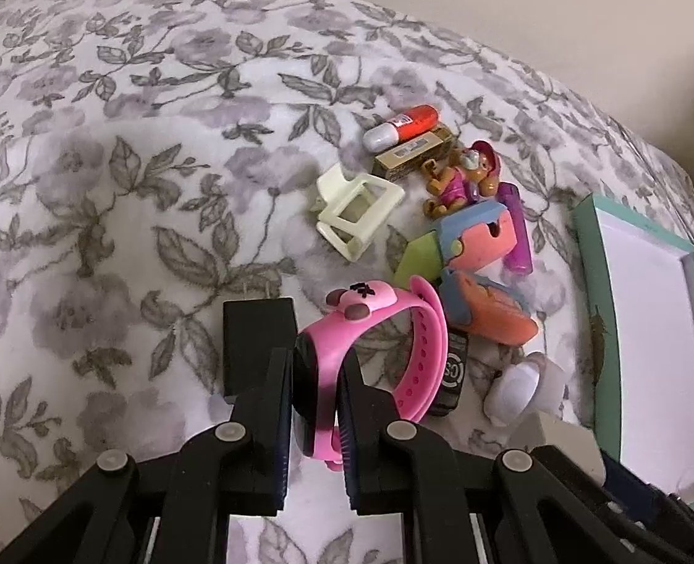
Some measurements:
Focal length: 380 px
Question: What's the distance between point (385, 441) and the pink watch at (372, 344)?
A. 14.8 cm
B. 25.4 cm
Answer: A

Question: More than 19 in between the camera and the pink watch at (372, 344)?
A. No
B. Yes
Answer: A

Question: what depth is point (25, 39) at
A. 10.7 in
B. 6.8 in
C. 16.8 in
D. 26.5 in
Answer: A

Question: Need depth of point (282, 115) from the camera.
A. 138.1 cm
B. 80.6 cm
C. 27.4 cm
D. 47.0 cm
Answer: C

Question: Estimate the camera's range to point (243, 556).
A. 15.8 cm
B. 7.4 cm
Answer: A

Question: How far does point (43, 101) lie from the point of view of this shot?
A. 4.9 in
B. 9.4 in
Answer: B

